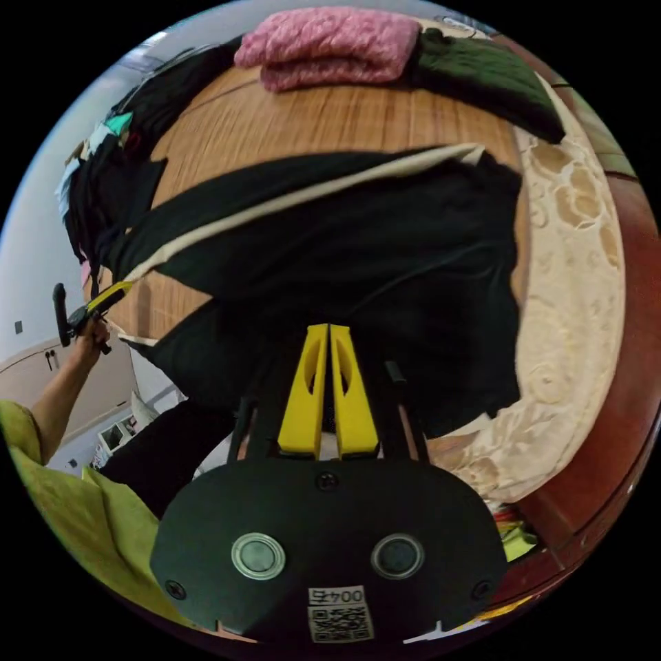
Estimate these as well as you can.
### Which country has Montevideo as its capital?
Montevideo is the capital of Uruguay.

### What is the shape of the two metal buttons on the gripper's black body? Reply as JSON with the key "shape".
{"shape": "round"}

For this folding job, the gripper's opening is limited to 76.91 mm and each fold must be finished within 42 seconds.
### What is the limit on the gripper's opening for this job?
The gripper's opening is limited to 76.91 mm.

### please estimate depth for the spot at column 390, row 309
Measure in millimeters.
roughly 236 mm

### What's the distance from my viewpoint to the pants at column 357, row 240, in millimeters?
roughly 231 mm

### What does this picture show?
A fisheye view from a gripper with yellow jaws shows a black garment with a cream stripe spread on a wood-patterned surface, with other clothes around it and a person holding a second gripper.

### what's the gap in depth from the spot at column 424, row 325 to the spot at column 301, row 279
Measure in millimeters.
roughly 34 mm

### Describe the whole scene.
A black garment with a cream stripe lies on a wood-patterned surface, with folded pink and dark green items at the far side and a pile of dark clothes to the left. A gripper with yellow jaws is in the foreground, and a person in a yellow-green top holds another gripper on the left. A cream floral cloth runs along the right side.

